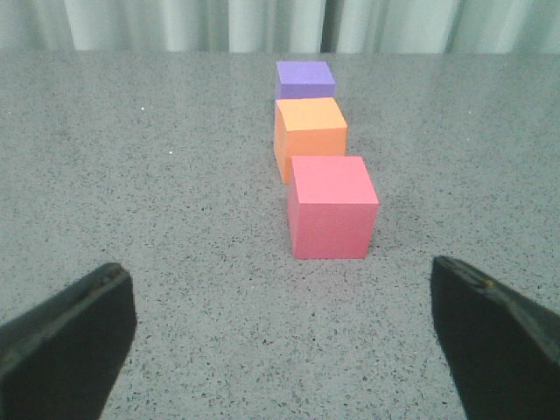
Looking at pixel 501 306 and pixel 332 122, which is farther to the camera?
pixel 332 122

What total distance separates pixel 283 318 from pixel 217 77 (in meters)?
0.404

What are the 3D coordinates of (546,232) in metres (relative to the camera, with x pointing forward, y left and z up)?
(0.390, -0.239, -0.038)

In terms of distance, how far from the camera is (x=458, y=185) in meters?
0.437

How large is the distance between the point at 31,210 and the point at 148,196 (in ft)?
0.320

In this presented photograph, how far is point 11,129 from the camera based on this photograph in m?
0.478

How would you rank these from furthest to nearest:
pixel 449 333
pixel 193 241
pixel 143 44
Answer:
1. pixel 143 44
2. pixel 193 241
3. pixel 449 333

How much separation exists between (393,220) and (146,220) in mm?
220

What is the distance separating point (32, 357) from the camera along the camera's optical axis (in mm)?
65

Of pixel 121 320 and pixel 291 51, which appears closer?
pixel 121 320

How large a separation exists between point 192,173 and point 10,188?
164 millimetres

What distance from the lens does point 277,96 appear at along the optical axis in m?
0.500

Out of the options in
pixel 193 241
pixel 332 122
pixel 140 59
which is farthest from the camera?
pixel 140 59

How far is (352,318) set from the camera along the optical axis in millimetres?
308

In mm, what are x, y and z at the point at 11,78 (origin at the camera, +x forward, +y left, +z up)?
(574, 357, 149)

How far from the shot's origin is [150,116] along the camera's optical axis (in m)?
0.515

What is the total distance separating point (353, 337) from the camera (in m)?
0.296

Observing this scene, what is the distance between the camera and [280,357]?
0.925 ft

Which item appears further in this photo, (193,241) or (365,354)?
(193,241)

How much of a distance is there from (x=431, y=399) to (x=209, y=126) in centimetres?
36.0

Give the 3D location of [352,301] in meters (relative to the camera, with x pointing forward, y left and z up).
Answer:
(0.319, -0.053, -0.082)

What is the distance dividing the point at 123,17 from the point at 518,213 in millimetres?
598

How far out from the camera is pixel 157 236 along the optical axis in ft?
1.183
